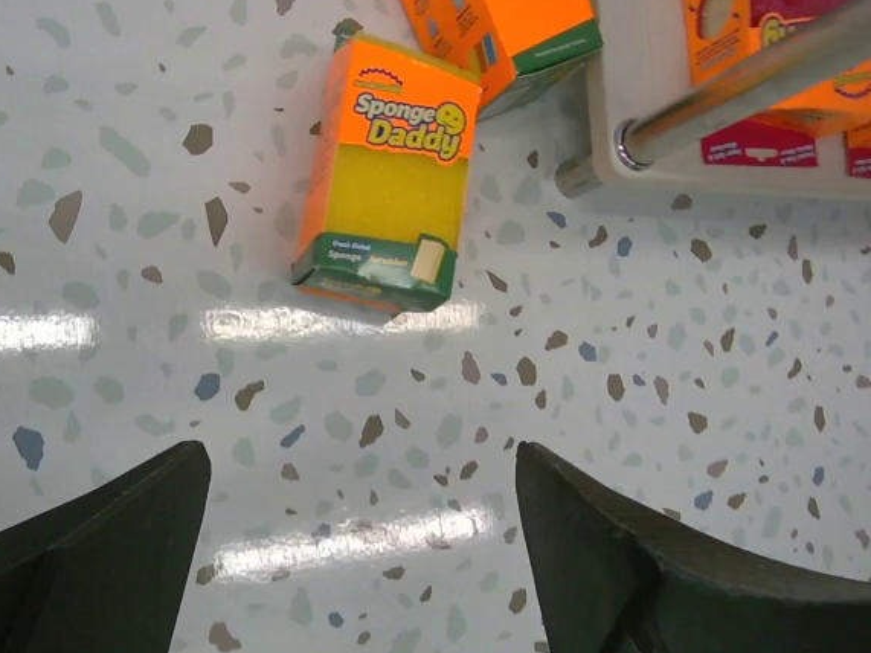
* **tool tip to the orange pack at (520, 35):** 260 millimetres
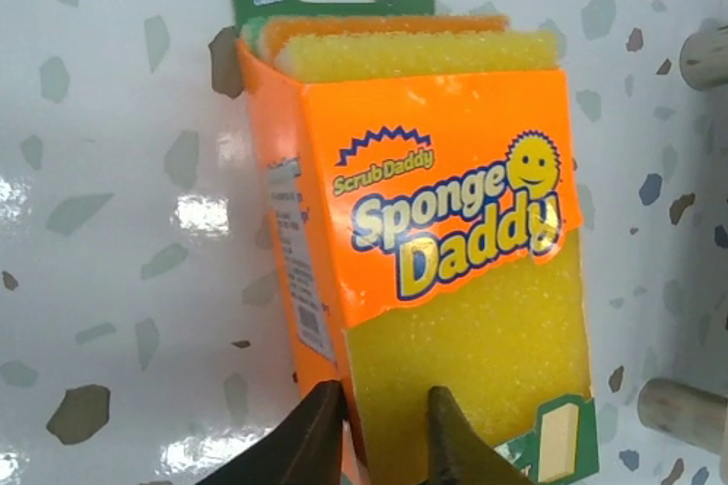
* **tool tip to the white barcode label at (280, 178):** 63 millimetres
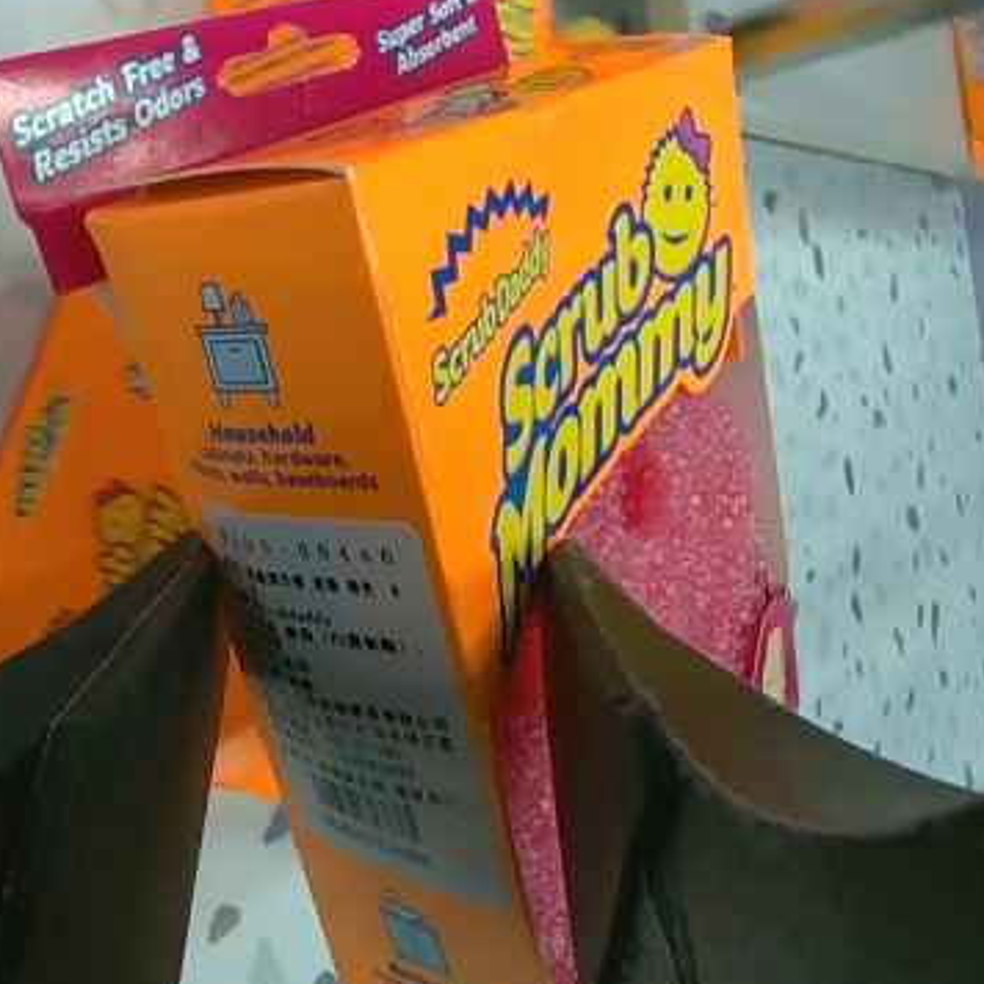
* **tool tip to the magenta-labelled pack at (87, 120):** 67 millimetres
